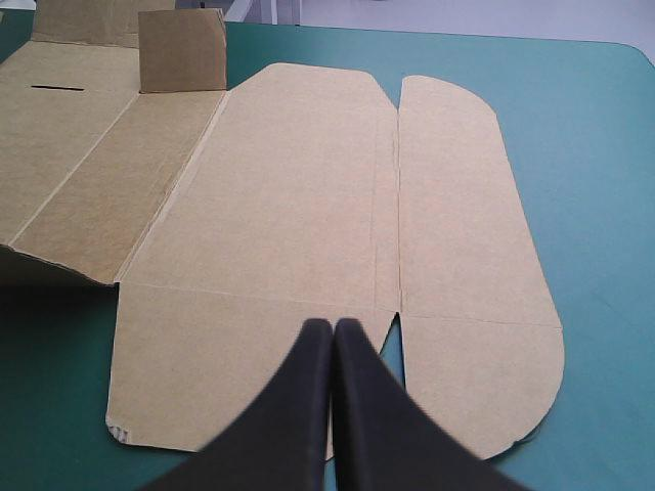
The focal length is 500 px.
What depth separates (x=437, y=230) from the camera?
0.39 meters

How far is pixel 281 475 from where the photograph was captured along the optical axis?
0.201 ft

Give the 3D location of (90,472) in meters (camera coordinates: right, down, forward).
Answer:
(-0.116, 0.124, 0.252)

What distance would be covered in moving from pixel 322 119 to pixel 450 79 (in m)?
0.18

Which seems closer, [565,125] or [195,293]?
[195,293]

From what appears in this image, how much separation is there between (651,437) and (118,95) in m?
0.54

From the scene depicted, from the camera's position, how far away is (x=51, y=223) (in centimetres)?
38.9

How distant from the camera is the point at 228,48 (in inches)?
25.62

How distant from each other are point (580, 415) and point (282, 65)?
48.4 centimetres

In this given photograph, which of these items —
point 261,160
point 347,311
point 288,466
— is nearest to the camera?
point 288,466

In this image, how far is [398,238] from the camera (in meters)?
0.38

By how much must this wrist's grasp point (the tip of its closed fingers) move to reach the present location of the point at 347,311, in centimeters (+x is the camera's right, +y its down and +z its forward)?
(1.2, 2.6, 20.6)

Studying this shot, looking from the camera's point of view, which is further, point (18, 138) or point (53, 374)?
point (18, 138)

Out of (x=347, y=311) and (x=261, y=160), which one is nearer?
(x=347, y=311)

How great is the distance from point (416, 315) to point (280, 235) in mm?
120

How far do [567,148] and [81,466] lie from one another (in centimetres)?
45.8

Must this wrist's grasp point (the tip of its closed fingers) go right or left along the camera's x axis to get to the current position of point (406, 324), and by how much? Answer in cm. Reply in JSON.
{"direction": "right", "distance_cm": 5.0}

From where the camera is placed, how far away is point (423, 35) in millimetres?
691

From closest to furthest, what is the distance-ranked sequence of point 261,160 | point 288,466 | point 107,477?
point 288,466, point 107,477, point 261,160

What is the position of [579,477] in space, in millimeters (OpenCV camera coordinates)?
(126, 127, 253)

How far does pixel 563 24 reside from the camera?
76.8 centimetres

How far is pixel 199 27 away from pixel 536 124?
0.36 m

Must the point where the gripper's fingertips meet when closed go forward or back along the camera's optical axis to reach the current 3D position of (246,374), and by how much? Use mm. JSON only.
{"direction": "forward", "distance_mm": 170}

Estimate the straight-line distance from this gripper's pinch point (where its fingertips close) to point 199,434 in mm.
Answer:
177

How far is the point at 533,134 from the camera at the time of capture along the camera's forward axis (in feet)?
1.64

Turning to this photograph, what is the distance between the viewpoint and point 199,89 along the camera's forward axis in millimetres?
551

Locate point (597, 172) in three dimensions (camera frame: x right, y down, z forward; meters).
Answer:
(0.239, -0.043, 0.451)
